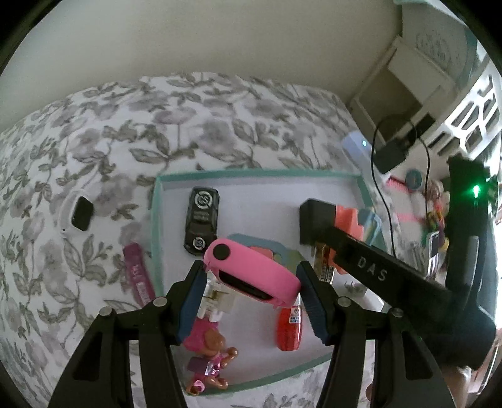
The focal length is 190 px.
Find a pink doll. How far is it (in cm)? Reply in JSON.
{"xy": [209, 356], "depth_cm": 14.1}
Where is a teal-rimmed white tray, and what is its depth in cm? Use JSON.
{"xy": [251, 173], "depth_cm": 22.1}
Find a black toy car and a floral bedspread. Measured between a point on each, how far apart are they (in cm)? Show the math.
Black toy car: pixel (202, 221), depth ≈ 18.3 cm
Floral bedspread: pixel (188, 119), depth ≈ 26.0 cm
Difference in the image plane ≈ 16.1 cm
Depth difference = 26.0 − 18.3 = 7.7 cm
Total distance = √(difference in the image plane² + depth difference²) = √(16.1² + 7.7²) = 17.8 cm
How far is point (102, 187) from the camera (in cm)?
19.4
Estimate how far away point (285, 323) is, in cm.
17.3
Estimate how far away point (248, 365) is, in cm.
16.4
